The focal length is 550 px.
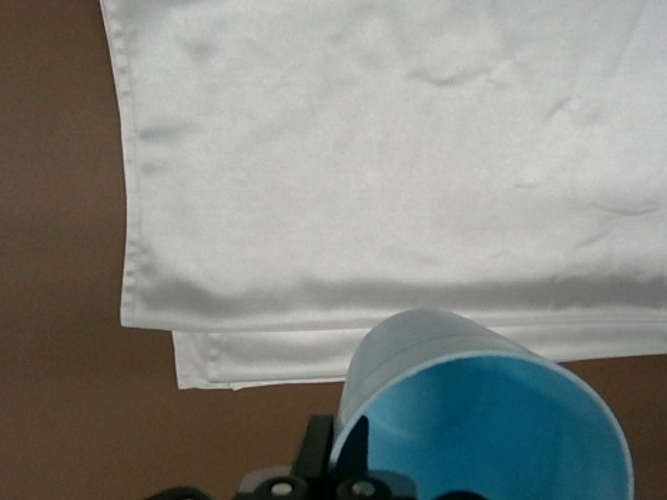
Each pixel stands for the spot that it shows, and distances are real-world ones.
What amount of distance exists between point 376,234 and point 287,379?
0.14 meters

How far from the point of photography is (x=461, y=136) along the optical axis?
0.43 m

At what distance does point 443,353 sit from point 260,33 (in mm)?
359

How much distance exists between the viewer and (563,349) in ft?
1.45

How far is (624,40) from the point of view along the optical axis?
41.5cm

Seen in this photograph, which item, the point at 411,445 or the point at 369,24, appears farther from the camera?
the point at 369,24

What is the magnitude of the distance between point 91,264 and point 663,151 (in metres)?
0.47

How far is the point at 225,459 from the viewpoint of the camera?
1.546 ft

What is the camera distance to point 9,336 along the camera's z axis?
466 millimetres

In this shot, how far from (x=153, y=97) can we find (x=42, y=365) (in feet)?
0.78

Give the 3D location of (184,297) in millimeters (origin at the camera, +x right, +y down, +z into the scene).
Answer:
(-117, 37, 445)

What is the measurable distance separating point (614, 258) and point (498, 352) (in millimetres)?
358

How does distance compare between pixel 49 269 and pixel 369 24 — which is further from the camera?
pixel 49 269

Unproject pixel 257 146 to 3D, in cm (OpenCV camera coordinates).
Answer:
(-5.9, -8.1, 43.7)

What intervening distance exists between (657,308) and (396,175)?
238mm

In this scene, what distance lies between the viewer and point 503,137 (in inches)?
16.86

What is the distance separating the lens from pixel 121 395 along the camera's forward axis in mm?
468

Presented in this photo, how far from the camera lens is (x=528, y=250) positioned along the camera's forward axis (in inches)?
17.10

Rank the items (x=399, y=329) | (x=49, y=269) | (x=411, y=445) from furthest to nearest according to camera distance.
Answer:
(x=49, y=269), (x=411, y=445), (x=399, y=329)

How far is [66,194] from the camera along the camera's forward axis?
451 millimetres

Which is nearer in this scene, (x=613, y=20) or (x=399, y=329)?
(x=399, y=329)

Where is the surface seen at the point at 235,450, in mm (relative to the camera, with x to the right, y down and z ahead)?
(-82, 170, 470)

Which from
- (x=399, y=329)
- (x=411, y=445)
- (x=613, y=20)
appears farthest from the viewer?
(x=613, y=20)
